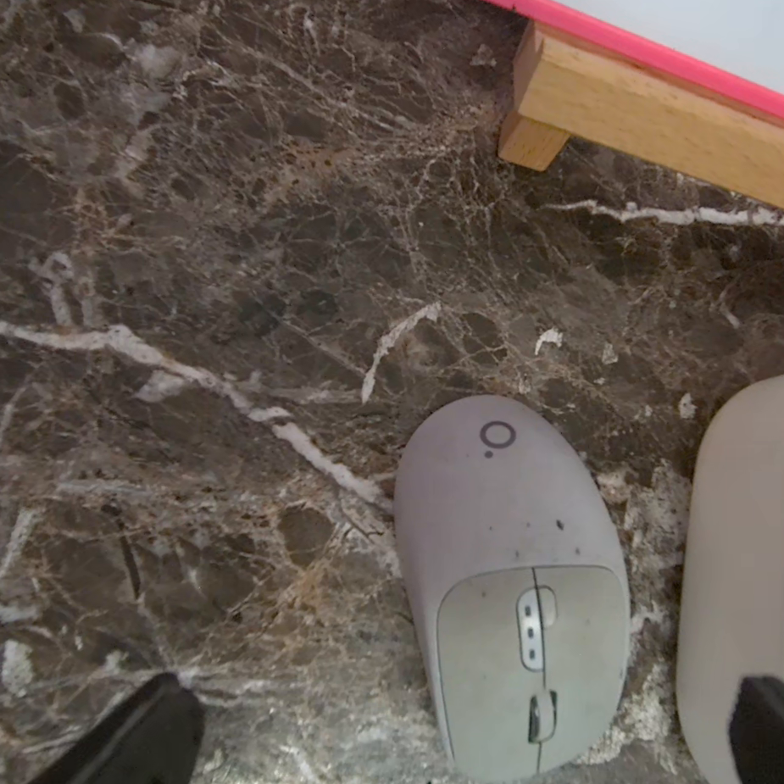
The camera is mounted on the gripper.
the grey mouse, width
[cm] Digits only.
6.2

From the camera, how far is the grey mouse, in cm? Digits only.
15.4

